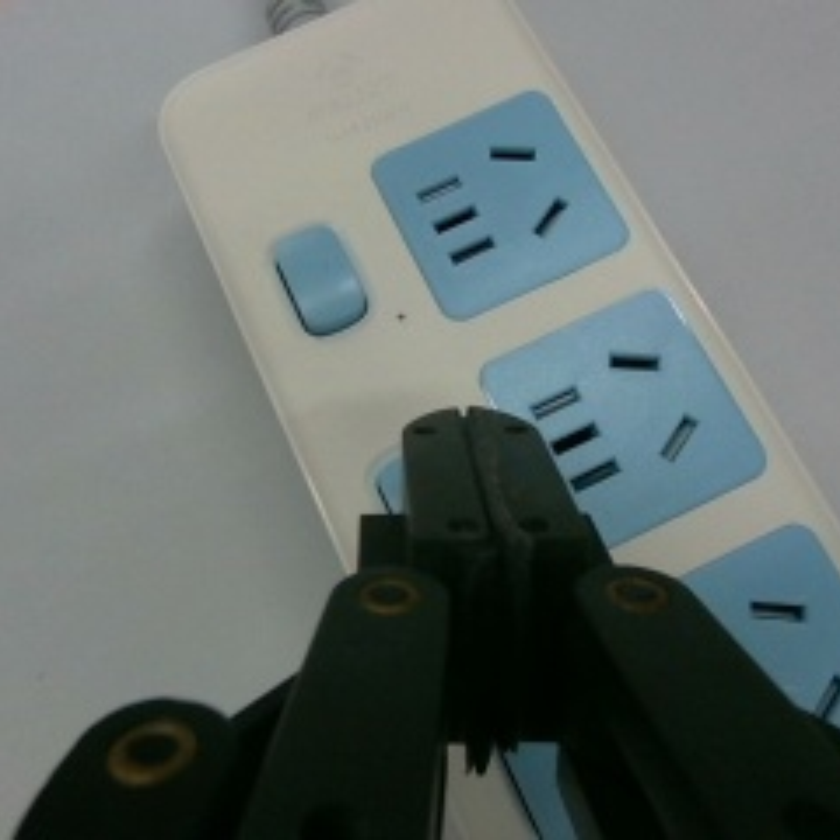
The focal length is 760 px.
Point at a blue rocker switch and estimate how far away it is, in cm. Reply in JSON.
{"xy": [313, 260], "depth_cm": 12.6}
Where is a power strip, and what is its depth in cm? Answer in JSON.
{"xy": [446, 264], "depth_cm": 12.5}
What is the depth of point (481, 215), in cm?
12.7
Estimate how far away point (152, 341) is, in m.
0.158
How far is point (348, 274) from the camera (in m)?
0.125
